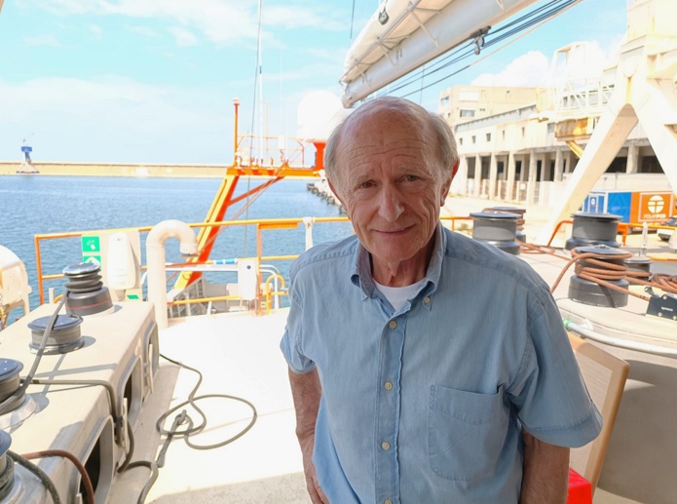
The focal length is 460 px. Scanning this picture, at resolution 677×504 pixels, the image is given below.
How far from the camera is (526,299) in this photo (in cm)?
109

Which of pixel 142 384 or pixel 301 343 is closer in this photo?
pixel 301 343

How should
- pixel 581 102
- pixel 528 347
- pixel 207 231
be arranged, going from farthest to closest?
pixel 581 102, pixel 207 231, pixel 528 347

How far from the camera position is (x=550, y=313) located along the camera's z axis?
1.10m

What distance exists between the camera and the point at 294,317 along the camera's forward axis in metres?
1.46

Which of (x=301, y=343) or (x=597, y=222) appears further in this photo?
(x=597, y=222)

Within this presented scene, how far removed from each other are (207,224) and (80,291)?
225 centimetres

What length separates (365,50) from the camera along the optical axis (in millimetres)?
5230

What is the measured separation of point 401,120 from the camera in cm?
115

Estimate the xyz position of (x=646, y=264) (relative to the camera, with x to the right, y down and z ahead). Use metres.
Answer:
(1.98, 0.08, 2.96)

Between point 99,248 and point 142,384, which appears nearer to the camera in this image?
point 142,384

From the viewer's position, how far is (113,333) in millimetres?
2777

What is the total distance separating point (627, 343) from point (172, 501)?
2415mm

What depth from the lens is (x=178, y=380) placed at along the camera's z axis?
3740mm

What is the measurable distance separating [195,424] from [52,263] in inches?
654

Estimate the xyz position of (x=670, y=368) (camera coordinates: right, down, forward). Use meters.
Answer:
(1.49, 0.52, 2.06)

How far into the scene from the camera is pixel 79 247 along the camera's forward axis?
19922mm

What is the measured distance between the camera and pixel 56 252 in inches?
743

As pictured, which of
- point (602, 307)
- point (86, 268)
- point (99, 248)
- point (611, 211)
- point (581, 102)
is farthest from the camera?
point (581, 102)

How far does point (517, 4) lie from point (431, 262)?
8.75 feet

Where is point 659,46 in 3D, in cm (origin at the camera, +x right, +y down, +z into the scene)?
(470, -300, 672)

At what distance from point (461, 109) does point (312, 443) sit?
193 ft

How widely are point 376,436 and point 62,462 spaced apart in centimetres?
116
